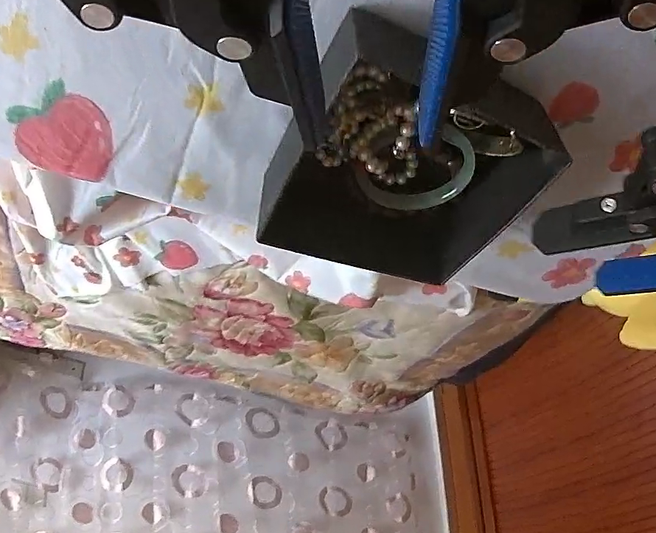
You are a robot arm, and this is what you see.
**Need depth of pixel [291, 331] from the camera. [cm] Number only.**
104.0

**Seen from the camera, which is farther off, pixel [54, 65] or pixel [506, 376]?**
pixel [506, 376]

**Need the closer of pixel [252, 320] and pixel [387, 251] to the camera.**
pixel [387, 251]

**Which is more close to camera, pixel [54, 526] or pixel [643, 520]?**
pixel [643, 520]

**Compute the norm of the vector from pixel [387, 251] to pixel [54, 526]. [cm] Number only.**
188.2

